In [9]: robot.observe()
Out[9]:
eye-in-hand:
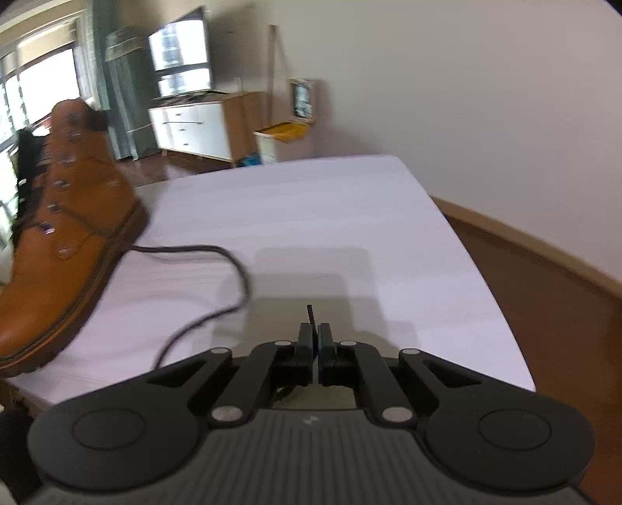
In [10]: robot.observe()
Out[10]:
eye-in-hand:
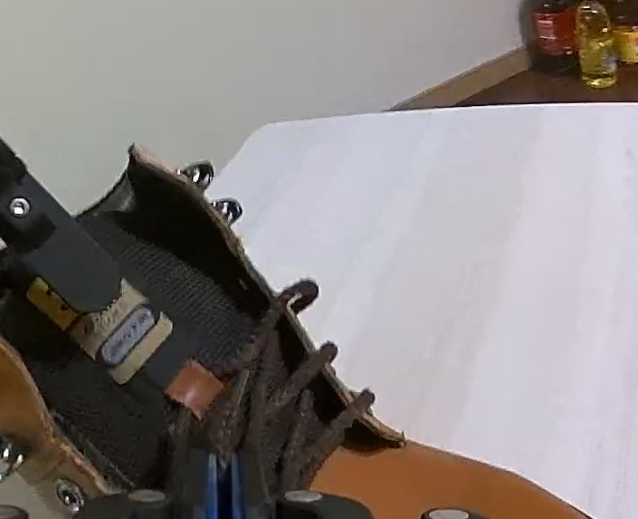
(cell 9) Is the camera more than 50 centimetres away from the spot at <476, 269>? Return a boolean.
false

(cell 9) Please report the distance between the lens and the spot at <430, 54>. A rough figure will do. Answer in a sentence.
I'd say 101 centimetres.

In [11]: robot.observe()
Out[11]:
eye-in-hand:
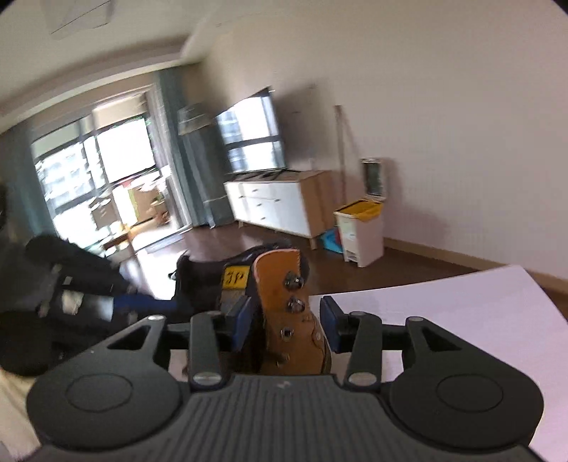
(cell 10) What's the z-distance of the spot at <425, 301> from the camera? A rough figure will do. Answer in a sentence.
I'd say 41 centimetres.

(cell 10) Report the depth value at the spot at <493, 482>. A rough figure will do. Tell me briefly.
Close to 23 centimetres.

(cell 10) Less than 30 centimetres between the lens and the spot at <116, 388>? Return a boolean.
true

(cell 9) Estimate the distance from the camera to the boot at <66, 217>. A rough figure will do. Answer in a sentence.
It's 20 centimetres away.

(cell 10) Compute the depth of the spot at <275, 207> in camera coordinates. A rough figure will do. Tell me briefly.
Roughly 55 centimetres.

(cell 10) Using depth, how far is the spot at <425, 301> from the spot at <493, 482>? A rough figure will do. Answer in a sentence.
I'd say 19 centimetres.

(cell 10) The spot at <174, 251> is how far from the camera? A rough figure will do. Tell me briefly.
23 centimetres, roughly.

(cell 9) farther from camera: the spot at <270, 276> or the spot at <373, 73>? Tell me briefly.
The spot at <373, 73>.

